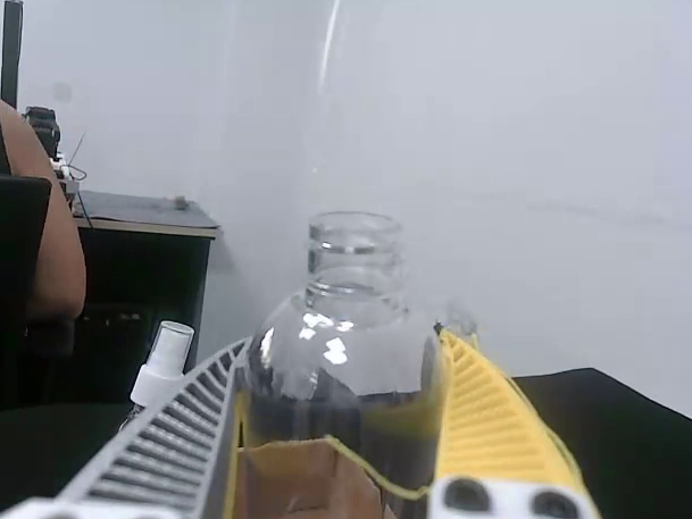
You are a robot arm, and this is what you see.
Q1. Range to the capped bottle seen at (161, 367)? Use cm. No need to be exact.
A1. 24 centimeters.

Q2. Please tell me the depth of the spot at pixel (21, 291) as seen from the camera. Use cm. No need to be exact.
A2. 62 centimeters.

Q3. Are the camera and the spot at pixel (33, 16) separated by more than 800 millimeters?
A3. Yes.

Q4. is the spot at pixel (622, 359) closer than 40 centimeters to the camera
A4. No.

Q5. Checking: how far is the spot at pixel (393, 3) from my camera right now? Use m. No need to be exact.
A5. 1.28 meters.

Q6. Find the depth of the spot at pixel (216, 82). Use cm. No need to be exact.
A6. 205 centimeters.

